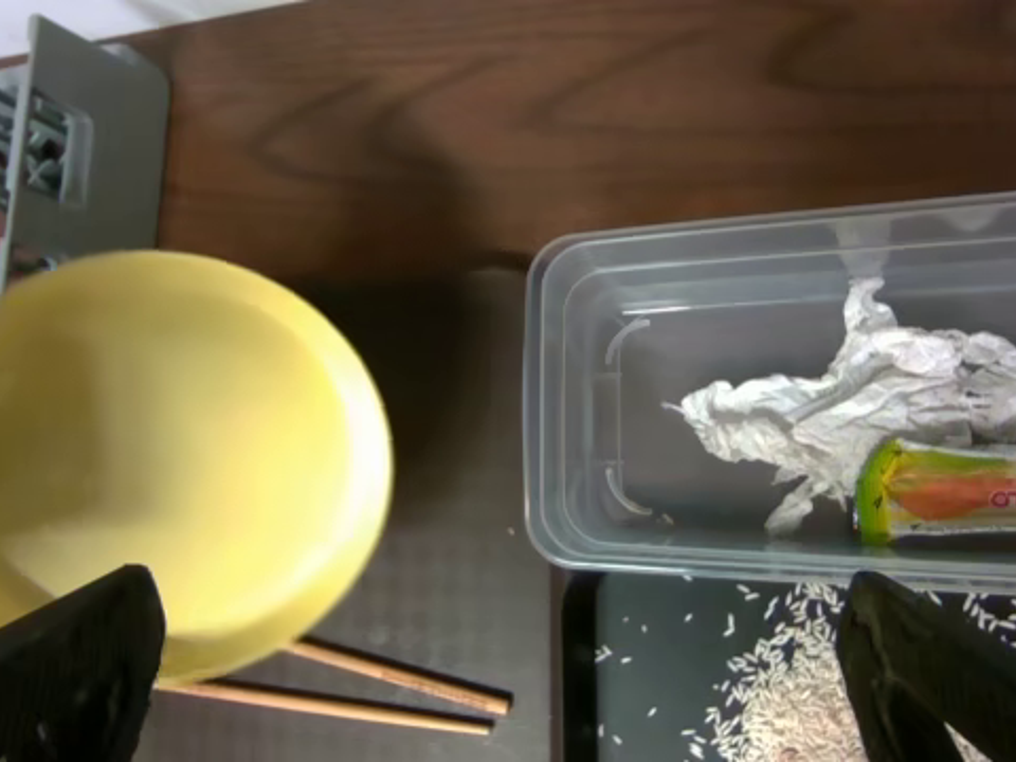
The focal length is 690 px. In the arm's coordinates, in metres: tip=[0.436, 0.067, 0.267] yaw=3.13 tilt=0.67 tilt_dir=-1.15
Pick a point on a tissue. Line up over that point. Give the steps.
Tissue: at (932, 388)
Where the gripper would land: (639, 546)
Error right in the picture ≈ 0.119 m
Error up in the picture ≈ 0.066 m
Picture right, in the arm's axes = (cos(yaw), sin(yaw)) = (cos(3.13), sin(3.13)) = (-1.000, 0.012)
Picture up, in the arm's axes = (-sin(yaw), cos(yaw)) = (-0.012, -1.000)
Move = error right × picture right + error up × picture up = 0.119 × (-1.000, 0.012) + 0.066 × (-0.012, -1.000) = (-0.120, -0.065) m
Target = tip + move = (0.436, 0.067) + (-0.120, -0.065) = (0.316, 0.002) m
Distance to move = √((-0.120)² + (-0.065)²) = 0.136 m
Lined up before moving (within 0.02 m)? 0.136 ≥ 0.02, so no
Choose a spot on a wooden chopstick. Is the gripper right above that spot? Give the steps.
Wooden chopstick: at (259, 697)
Where the gripper would land: (639, 546)
Error right in the picture ≈ -0.233 m
Error up in the picture ≈ -0.100 m
Picture right, in the arm's axes = (cos(yaw), sin(yaw)) = (cos(3.13), sin(3.13)) = (-1.000, 0.012)
Picture up, in the arm's axes = (-sin(yaw), cos(yaw)) = (-0.012, -1.000)
Move = error right × picture right + error up × picture up = -0.233 × (-1.000, 0.012) + (-0.100) × (-0.012, -1.000) = (0.234, 0.097) m
Target = tip + move = (0.436, 0.067) + (0.234, 0.097) = (0.670, 0.164) m
Distance to move = √(0.234² + 0.097²) = 0.253 m
Lined up (within 0.02 m)? 0.253 ≥ 0.02, so no
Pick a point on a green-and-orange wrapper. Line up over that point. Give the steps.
Green-and-orange wrapper: at (932, 490)
Where the gripper would land: (639, 546)
Error right in the picture ≈ 0.116 m
Error up in the picture ≈ 0.023 m
Picture right, in the arm's axes = (cos(yaw), sin(yaw)) = (cos(3.13), sin(3.13)) = (-1.000, 0.012)
Picture up, in the arm's axes = (-sin(yaw), cos(yaw)) = (-0.012, -1.000)
Move = error right × picture right + error up × picture up = 0.116 × (-1.000, 0.012) + 0.023 × (-0.012, -1.000) = (-0.116, -0.022) m
Target = tip + move = (0.436, 0.067) + (-0.116, -0.022) = (0.320, 0.045) m
Distance to move = √((-0.116)² + (-0.022)²) = 0.118 m
Lined up before moving (within 0.02 m)? 0.118 ≥ 0.02, so no
